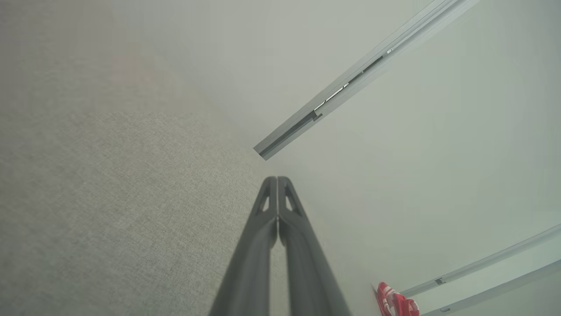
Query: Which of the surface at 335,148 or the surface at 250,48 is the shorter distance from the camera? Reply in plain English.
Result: In the depth comparison of the surface at 335,148 and the surface at 250,48, the closer one is the surface at 250,48.
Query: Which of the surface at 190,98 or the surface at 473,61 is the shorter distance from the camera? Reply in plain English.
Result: In the depth comparison of the surface at 190,98 and the surface at 473,61, the closer one is the surface at 190,98.
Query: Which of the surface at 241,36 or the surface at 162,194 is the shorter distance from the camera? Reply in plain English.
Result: In the depth comparison of the surface at 241,36 and the surface at 162,194, the closer one is the surface at 162,194.
